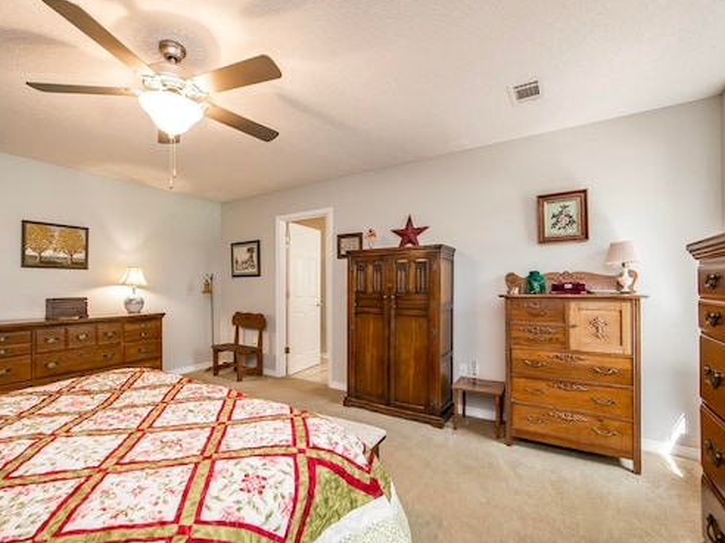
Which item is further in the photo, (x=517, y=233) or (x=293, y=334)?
(x=293, y=334)

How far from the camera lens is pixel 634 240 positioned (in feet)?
9.07

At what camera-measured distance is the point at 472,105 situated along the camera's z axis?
254 cm

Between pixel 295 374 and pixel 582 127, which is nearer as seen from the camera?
pixel 582 127

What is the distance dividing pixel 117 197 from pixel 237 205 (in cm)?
154

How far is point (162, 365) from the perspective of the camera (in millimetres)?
4071

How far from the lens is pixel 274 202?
15.2ft

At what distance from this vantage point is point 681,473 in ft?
7.70

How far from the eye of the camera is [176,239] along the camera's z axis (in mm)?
4572

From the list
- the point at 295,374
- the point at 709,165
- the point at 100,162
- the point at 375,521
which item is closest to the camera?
the point at 375,521

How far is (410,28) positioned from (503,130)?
1.52 meters

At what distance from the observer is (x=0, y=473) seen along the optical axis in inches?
35.7

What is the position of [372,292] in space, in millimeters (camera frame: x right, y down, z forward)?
(71, 209, 3354)

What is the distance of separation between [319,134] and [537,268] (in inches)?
86.6

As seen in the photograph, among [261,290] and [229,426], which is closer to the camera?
[229,426]

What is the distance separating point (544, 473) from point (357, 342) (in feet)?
5.87

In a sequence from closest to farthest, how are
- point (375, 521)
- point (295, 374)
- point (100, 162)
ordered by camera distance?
point (375, 521) < point (100, 162) < point (295, 374)

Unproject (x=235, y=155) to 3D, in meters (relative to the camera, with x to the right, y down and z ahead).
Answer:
(-1.29, -1.15, 3.31)

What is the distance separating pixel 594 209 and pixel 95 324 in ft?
15.4

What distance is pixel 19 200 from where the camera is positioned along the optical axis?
3.18 metres

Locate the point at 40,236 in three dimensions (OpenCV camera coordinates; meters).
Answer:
(-3.37, -0.37, 3.30)

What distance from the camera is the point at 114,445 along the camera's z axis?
1.10 meters

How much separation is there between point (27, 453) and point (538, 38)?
2.84 metres
